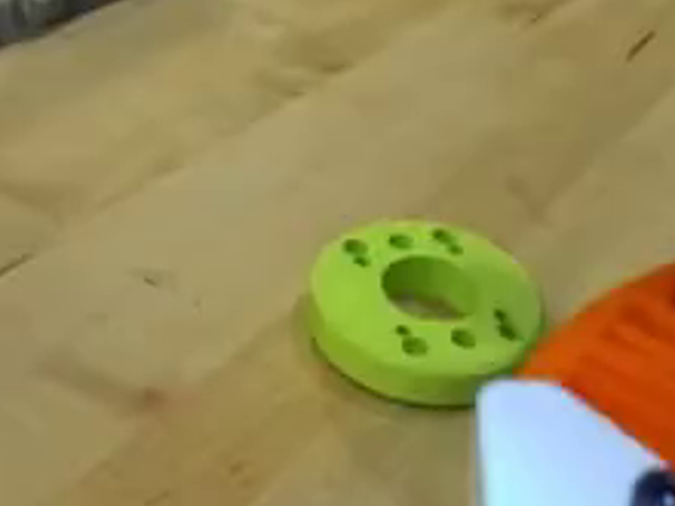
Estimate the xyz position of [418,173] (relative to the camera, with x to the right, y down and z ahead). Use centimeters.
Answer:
(3.9, -3.8, 52.7)

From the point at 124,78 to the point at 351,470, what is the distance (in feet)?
0.878

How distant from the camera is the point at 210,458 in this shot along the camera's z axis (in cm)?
37.2

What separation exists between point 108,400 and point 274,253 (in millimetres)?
104

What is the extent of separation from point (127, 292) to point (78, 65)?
0.175 m

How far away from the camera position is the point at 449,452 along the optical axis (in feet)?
1.265

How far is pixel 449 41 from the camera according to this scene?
2.112 feet

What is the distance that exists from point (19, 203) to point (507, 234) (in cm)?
20.8

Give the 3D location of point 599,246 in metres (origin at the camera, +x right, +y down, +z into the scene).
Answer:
(0.119, -0.003, 0.498)

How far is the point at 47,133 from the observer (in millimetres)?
512

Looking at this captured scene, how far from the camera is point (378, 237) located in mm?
441

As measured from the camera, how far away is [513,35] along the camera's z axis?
26.13 inches

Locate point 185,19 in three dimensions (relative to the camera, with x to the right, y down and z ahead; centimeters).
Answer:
(-8.2, -12.8, 61.8)

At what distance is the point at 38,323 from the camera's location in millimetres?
413

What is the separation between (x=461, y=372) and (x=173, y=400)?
0.100m

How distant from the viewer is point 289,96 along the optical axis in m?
0.569

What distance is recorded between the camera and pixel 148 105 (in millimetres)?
543
